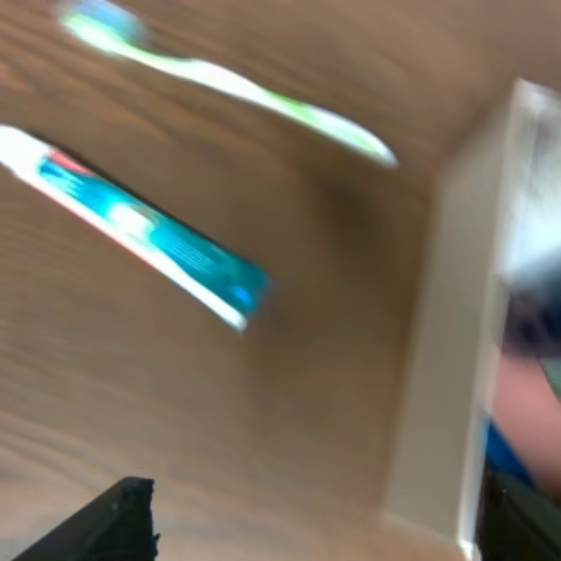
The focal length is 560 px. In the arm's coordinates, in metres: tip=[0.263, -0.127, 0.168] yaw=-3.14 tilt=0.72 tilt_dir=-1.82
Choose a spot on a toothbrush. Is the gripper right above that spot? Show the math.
Toothbrush: at (101, 24)
Where the gripper would land: (223, 465)
Offset right in the image ≈ -0.077 m
Offset up in the image ≈ 0.227 m
Image right, in the arm's axes = (cos(yaw), sin(yaw)) = (cos(-3.14), sin(-3.14)) = (-1.000, -0.002)
Image up, in the arm's axes = (-sin(yaw), cos(yaw)) = (0.002, -1.000)
Move = offset right * image right + offset up * image up = -0.077 * (-1.000, -0.002) + 0.227 * (0.002, -1.000) = (0.077, -0.227) m
Target = tip + move = (0.263, -0.127) + (0.077, -0.227) = (0.340, -0.354) m
Distance to move = sqrt(0.077^2 + (-0.227)^2) = 0.240 m
Lined up (within 0.02 m)? 0.240 >= 0.02, so no
